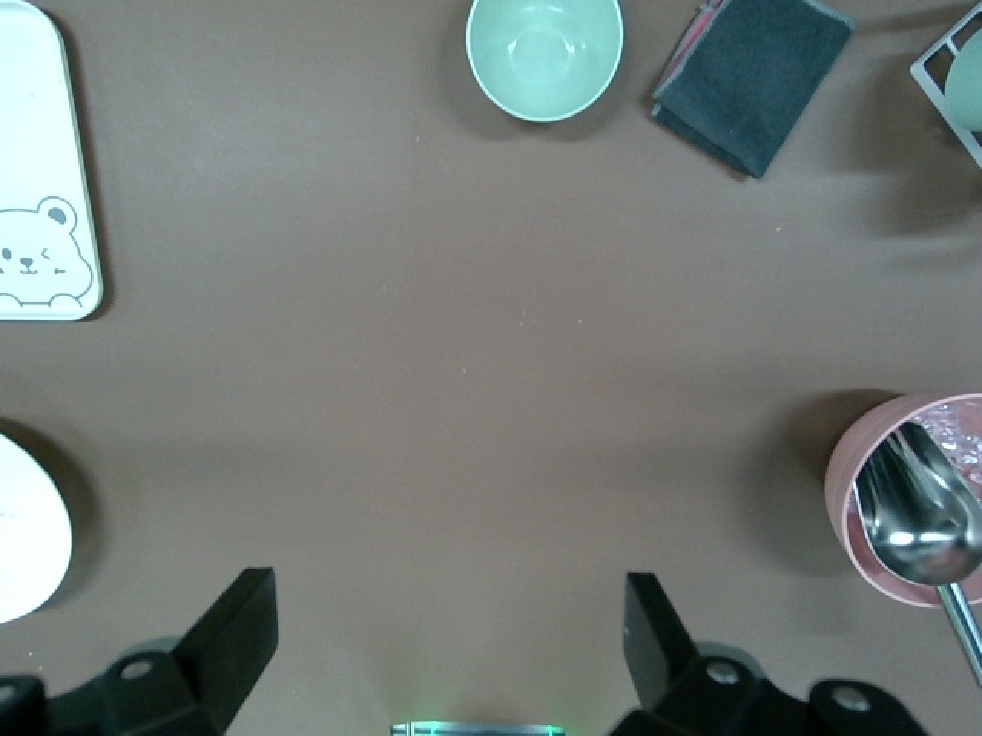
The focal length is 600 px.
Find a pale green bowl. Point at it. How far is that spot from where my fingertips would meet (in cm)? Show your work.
Where the fingertips would meet: pixel (455, 586), depth ~ 16.4 cm
Pale green bowl: pixel (543, 57), depth ~ 49.1 cm
Forward = object depth - fingertip depth = 49.1 - 16.4 = 32.7 cm
Right of the fingertips ~ 5.2 cm
Down from the fingertips ~ -32.0 cm
Distance = sqrt(forward**2 + right**2 + down**2) = sqrt(32.7**2 + 5.2**2 + (-32.0)**2) = 46.0 cm
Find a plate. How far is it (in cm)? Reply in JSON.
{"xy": [36, 528], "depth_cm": 59.8}
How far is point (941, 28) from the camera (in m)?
0.492
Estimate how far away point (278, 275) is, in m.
0.548
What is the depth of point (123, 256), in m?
0.546
